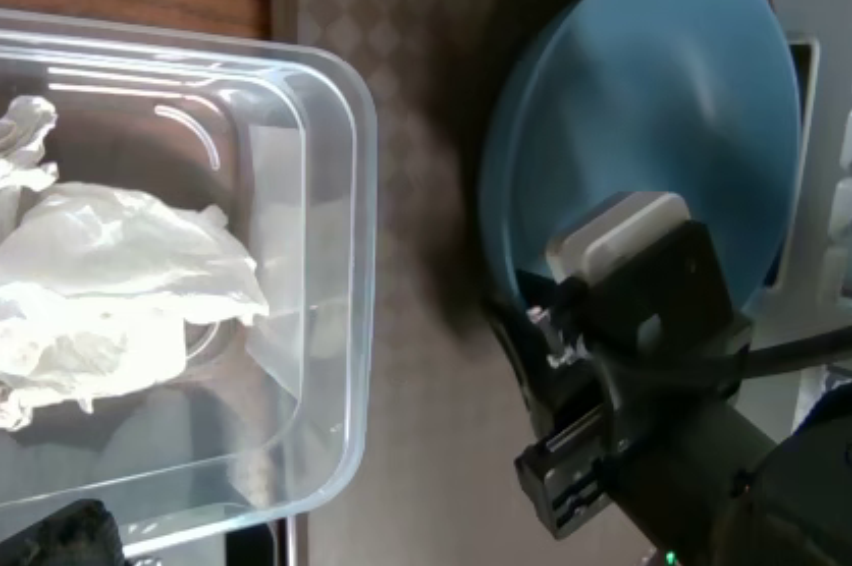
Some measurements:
If the end effector should aim straight at the pale blue bowl near 649,92, what in-plane move is needed?
Options: right 4.9 inches; up 0.7 inches | left 4.9 inches; up 0.7 inches
right 4.9 inches; up 0.7 inches
